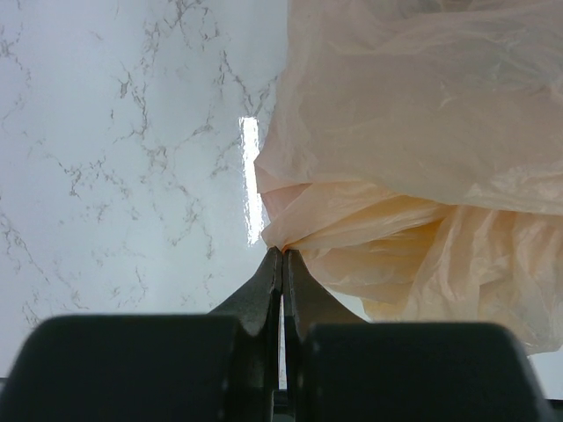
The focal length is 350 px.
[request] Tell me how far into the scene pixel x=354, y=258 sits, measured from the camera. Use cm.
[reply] I'd say 18.9 centimeters.
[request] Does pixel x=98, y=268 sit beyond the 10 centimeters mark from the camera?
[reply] yes
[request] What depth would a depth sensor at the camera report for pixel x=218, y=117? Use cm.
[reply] Depth: 26.1 centimeters.
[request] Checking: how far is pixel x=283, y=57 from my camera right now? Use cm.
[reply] Roughly 24.6 centimeters.
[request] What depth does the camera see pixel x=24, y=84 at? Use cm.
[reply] It's 26.5 centimeters away.
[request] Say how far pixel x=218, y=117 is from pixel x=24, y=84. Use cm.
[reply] About 15.5 centimeters.
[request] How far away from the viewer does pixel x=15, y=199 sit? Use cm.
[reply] Around 29.3 centimeters.
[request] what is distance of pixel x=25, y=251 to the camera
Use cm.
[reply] Maybe 30.8 centimeters.
